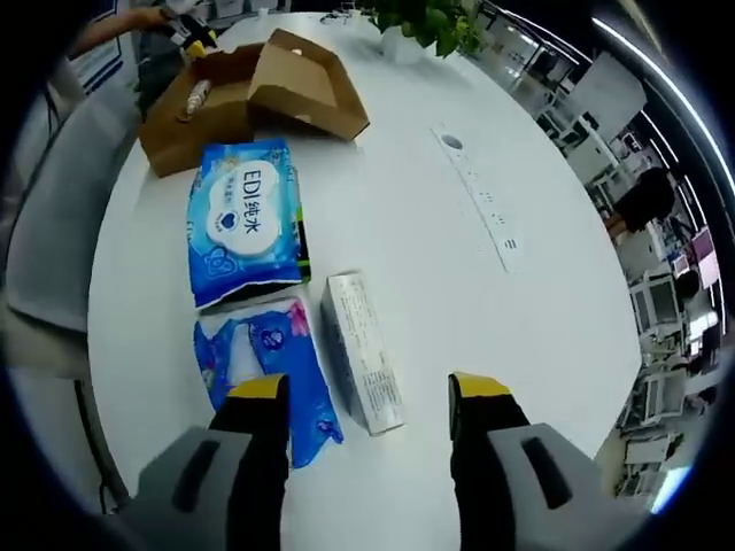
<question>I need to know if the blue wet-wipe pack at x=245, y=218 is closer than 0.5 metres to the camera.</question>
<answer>yes</answer>
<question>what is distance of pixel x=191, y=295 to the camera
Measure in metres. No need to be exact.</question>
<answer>0.19</answer>
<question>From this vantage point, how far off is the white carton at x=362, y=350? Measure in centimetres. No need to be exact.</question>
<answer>16</answer>
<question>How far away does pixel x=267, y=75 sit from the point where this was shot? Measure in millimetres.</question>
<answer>234</answer>
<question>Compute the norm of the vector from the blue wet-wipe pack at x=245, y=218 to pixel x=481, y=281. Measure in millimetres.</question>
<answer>272</answer>
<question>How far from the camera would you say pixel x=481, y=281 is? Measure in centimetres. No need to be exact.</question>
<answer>28</answer>
